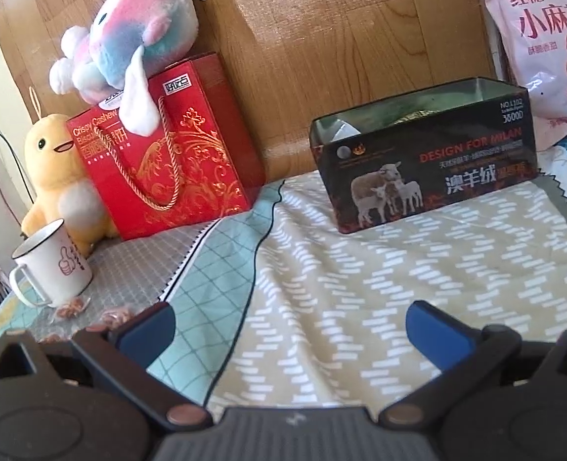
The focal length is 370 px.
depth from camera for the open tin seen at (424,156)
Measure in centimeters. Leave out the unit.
28.5
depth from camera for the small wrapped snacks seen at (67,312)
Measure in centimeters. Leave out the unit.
36.2
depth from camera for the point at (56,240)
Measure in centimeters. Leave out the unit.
39.0
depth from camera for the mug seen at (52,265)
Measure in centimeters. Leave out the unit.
38.4
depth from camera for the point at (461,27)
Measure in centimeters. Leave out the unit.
38.4
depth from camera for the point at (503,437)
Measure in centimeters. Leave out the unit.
4.6
